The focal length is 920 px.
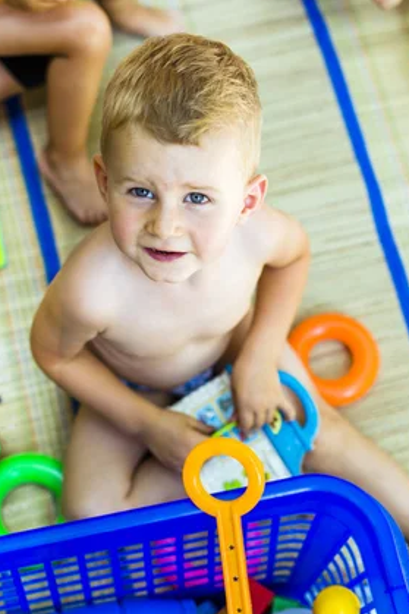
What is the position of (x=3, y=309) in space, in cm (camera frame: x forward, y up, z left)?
(115, 0, 25)

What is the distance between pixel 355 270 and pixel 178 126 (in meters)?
0.57

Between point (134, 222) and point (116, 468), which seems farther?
point (116, 468)

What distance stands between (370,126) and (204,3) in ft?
0.99

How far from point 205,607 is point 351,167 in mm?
619

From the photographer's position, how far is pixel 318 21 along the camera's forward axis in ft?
4.36

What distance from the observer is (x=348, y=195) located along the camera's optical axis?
122 centimetres

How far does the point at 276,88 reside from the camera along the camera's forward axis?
128 cm

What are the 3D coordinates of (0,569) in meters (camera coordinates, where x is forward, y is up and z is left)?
(0.80, -0.23, 0.18)

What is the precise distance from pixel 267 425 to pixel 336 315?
8.9 inches

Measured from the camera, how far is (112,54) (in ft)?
4.26

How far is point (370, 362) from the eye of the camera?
43.4 inches

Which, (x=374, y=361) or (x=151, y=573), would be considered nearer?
(x=151, y=573)

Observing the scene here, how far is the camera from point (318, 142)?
4.12 ft

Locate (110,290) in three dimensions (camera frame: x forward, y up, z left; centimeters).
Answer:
(86, 1, 9)

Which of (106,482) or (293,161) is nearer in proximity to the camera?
(106,482)

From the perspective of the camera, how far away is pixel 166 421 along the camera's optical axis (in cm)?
94

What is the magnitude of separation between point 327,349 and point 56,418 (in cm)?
34

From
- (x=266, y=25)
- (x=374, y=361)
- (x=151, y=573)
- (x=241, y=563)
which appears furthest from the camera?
(x=266, y=25)

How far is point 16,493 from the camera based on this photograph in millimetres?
1055

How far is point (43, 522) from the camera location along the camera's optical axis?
1.03 m

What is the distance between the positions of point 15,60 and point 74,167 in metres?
0.16

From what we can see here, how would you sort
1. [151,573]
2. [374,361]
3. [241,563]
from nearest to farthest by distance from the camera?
[241,563] → [151,573] → [374,361]
